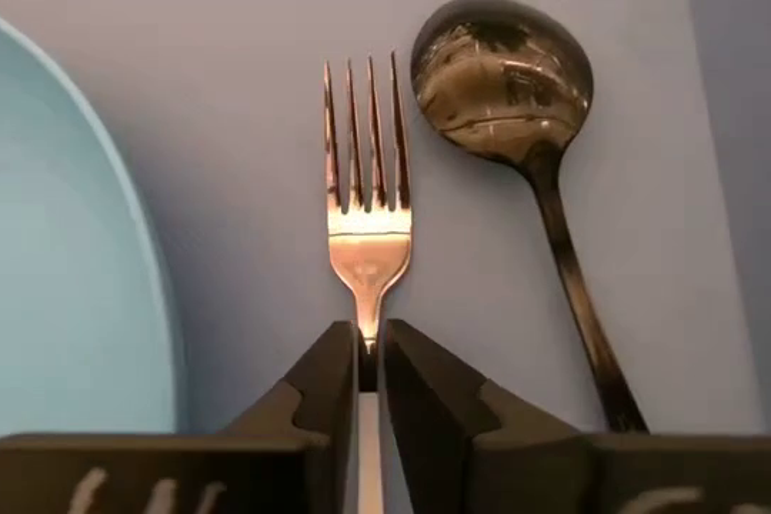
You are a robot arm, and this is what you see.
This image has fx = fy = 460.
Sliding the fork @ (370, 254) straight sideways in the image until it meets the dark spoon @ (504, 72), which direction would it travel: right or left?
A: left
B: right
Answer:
B
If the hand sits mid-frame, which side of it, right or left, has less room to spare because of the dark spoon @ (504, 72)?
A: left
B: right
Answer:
B
